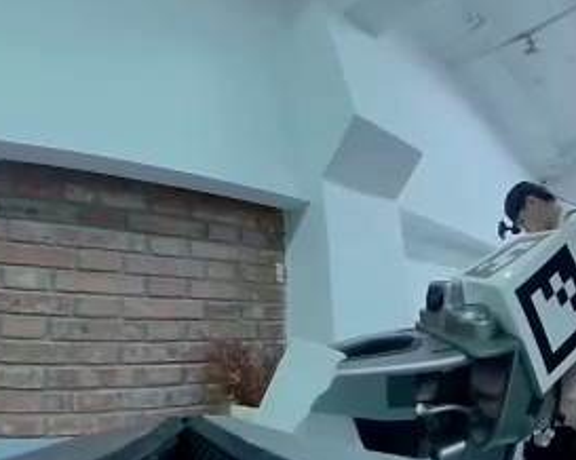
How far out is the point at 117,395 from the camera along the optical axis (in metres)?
0.635

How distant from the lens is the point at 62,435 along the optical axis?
0.518 meters

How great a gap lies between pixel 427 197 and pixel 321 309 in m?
0.921

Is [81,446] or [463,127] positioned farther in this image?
[463,127]

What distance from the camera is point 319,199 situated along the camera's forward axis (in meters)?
1.024

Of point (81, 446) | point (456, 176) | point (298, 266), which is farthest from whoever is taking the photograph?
point (456, 176)

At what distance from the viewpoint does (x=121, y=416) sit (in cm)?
62.7

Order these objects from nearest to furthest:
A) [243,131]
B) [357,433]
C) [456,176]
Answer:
[357,433] < [243,131] < [456,176]

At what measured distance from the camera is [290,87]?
3.801ft

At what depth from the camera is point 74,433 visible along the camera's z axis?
0.540 metres

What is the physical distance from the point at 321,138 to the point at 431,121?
1.142 meters

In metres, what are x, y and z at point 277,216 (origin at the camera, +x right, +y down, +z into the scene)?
(-0.035, -0.048, 1.130)

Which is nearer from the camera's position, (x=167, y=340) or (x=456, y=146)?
(x=167, y=340)

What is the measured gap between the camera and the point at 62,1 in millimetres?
653

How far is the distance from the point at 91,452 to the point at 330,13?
53.53 inches

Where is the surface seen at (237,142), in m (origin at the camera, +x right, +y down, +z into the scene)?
(-0.137, -0.255, 0.916)

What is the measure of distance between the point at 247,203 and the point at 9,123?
73.0 centimetres

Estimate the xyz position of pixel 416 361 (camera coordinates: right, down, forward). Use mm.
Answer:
(75, 71, 176)

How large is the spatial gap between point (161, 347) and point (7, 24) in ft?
3.148

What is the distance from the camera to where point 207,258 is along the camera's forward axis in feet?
2.969

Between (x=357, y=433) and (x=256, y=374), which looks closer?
(x=357, y=433)

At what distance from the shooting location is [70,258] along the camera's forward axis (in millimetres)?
643

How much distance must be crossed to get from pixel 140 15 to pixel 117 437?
1097 millimetres
